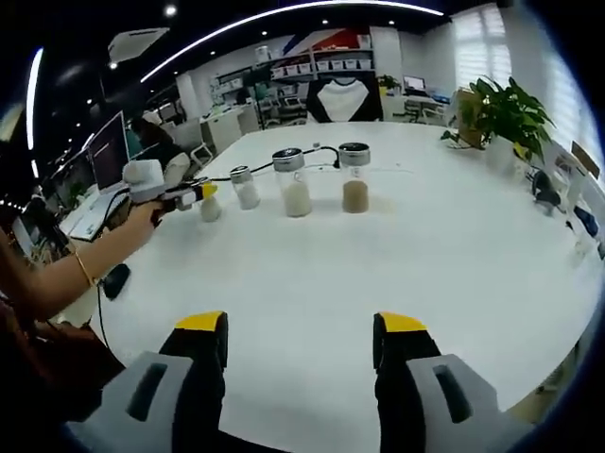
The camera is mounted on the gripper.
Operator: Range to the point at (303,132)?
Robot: 88.8 centimetres or so.
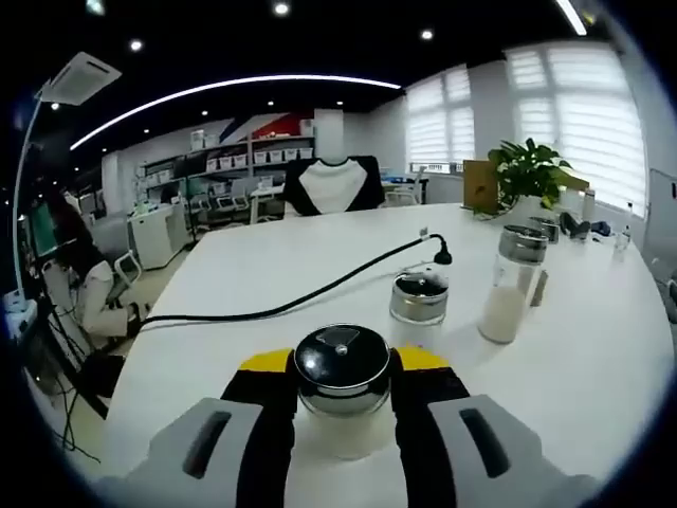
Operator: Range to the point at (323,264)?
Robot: 42.3 centimetres or so.
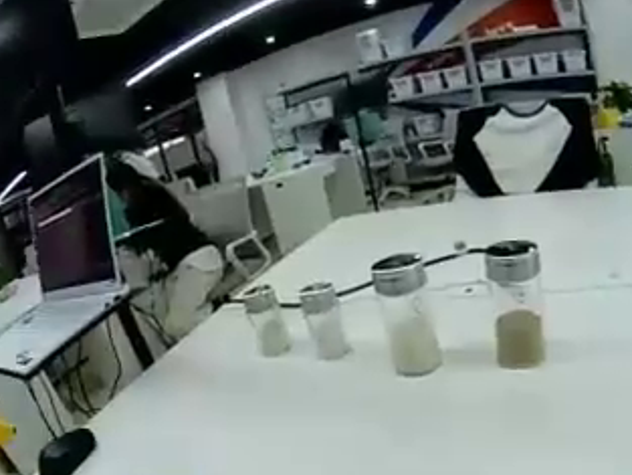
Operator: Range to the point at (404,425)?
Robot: 36.4 centimetres or so.
